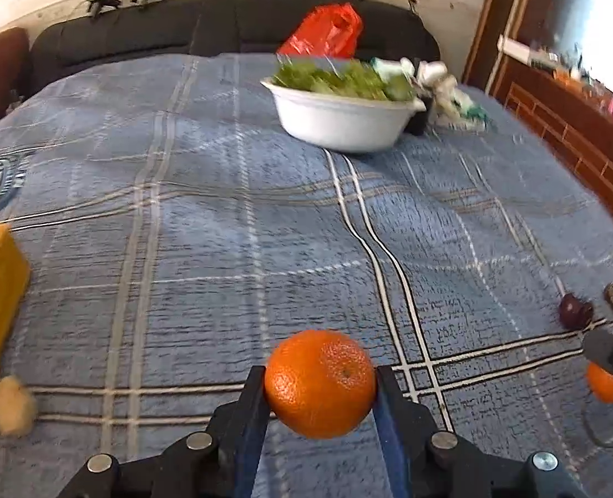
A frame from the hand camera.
Is the red bag at 323,29 out past 50 centimetres from the camera?
Options: Yes | No

Yes

Camera distance of the orange at 320,385?
Options: 32.4 centimetres | 17.5 centimetres | 9.5 centimetres | 5.1 centimetres

9.5 centimetres

How far does the camera sit from the spot at pixel 398,111?
Options: 8.2 centimetres | 26.6 centimetres | 18.0 centimetres | 12.1 centimetres

26.6 centimetres

How far does the blue plaid bed cover at 212,223 lie from the point of view of this shot?
Options: 46.2 centimetres | 21.8 centimetres | 4.9 centimetres | 10.3 centimetres

21.8 centimetres

Distance to the spot at pixel 445,6 exceeds distance to the spot at pixel 234,146 by how much?
Options: 383.0 centimetres | 738.2 centimetres | 198.7 centimetres | 103.1 centimetres

103.1 centimetres

